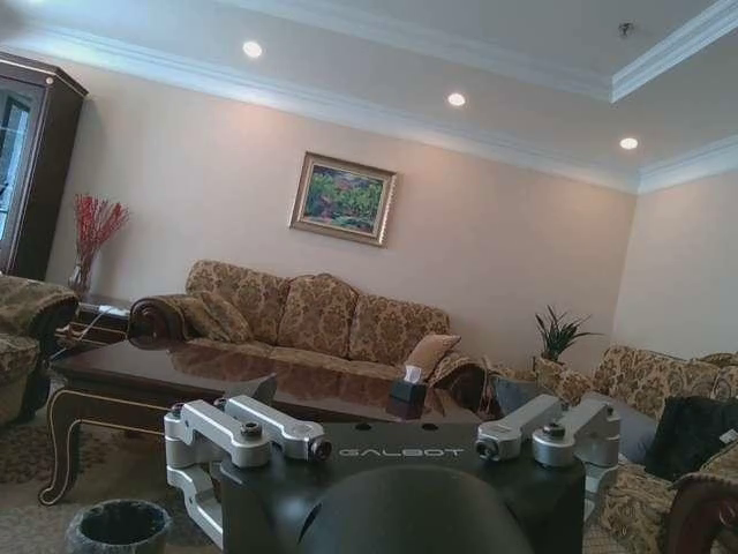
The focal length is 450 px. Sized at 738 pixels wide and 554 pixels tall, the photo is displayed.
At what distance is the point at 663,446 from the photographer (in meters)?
1.846

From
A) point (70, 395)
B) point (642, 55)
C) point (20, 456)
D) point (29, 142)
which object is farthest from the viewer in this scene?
point (29, 142)

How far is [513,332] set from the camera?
12.825 ft

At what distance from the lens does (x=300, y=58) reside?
329.8 cm

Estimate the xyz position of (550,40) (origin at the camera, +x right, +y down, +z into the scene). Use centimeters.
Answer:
(113.3, -145.0, 271.3)

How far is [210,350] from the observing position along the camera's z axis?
231.0 centimetres

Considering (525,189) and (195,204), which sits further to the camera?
(525,189)

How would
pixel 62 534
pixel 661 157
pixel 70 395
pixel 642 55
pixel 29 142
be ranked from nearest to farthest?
pixel 62 534
pixel 70 395
pixel 642 55
pixel 29 142
pixel 661 157

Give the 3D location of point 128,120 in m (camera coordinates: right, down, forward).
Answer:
(-1.885, -1.279, 3.592)

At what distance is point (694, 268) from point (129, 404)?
372.7 centimetres

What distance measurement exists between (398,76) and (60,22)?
2.637m

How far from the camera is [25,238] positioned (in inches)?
125.90

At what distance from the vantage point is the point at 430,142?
3.864 meters

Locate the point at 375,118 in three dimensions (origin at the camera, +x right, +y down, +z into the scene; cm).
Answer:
(9.8, -136.7, 380.8)

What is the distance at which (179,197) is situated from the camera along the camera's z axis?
143.08 inches

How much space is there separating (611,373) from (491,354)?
123.9 centimetres

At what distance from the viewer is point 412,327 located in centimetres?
348.6

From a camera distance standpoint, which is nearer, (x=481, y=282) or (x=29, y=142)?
(x=29, y=142)

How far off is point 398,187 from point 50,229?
2.762 meters

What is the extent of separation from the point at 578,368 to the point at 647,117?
6.833ft

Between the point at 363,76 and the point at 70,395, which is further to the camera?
the point at 363,76

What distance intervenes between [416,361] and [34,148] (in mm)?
3082

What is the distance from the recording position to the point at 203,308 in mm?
2892
